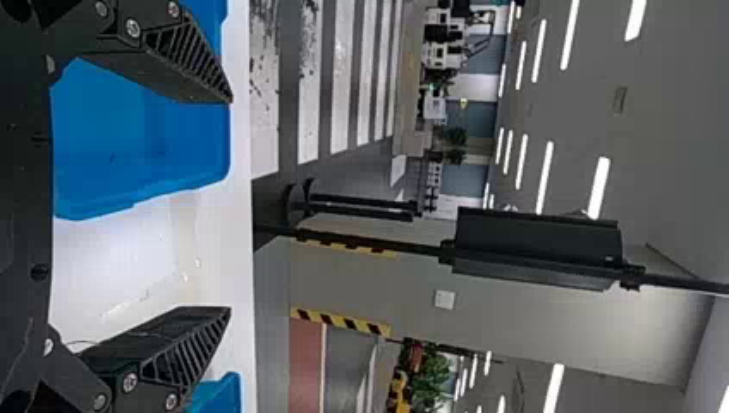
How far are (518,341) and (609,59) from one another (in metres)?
3.473

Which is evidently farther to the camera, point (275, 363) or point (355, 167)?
point (355, 167)

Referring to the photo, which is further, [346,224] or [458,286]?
[346,224]

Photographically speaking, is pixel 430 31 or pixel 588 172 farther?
pixel 430 31

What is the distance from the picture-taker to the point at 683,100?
2693mm

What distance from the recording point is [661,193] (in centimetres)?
282.2

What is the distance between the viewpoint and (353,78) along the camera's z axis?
3898mm

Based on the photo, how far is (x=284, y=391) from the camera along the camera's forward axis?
3055 millimetres

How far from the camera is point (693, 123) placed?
2.544m

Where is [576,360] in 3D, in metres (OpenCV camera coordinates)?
(1.395, 1.025, 2.430)

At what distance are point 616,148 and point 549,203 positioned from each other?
201.3cm

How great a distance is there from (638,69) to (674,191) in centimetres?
143.9

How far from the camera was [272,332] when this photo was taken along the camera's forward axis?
2.685 m

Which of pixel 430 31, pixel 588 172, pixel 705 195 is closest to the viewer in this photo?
pixel 705 195

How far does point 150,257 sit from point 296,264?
236.3 cm

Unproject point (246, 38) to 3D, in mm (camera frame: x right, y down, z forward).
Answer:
(-203, -285, 635)

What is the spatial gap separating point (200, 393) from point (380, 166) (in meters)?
5.522

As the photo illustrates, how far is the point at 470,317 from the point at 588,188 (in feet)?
8.933

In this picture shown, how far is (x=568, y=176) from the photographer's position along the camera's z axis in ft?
16.505

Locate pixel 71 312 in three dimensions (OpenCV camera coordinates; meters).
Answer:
(-0.308, 0.113, 0.387)

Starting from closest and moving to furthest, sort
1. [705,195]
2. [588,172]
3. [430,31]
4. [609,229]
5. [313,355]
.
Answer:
[609,229] → [705,195] → [313,355] → [588,172] → [430,31]

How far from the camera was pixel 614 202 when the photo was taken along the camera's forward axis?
3571mm

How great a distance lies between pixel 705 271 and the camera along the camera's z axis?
225.1 cm
